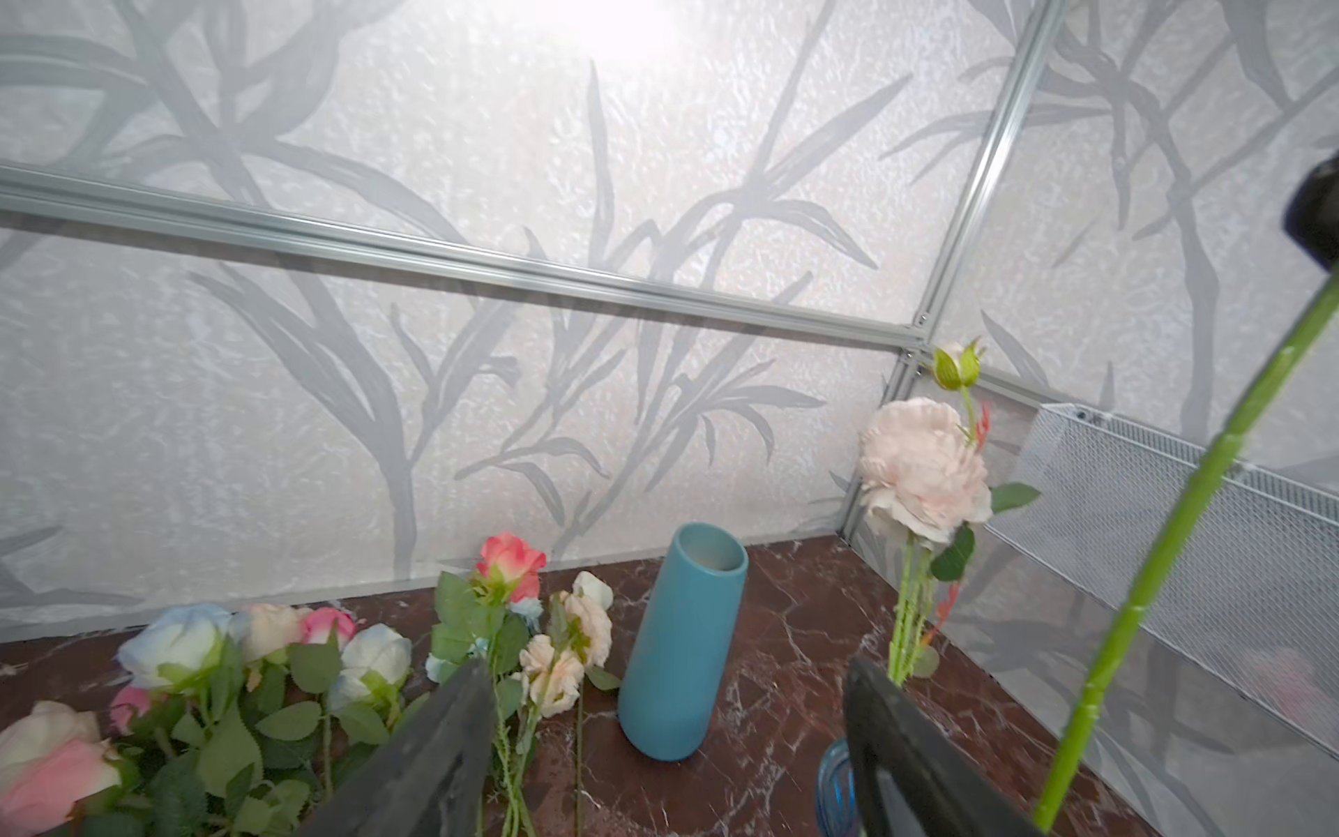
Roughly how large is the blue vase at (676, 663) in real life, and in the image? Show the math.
True size ~ 22.1 cm
Edges: (650, 756), (715, 526)
Apparent size = sqrt((715 - 650)**2 + (756 - 526)**2) = 239 px
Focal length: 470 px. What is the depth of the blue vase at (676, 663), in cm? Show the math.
Distance from the camera = focal length * true size / apparent size = 470 * 22.1 / 239 = 43.5 cm
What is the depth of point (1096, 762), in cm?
63.2
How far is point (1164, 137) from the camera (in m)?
0.591
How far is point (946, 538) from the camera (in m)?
0.258
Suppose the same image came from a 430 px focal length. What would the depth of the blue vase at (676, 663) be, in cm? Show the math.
Distance from the camera = focal length * true size / apparent size = 430 * 22.1 / 239 = 39.8 cm
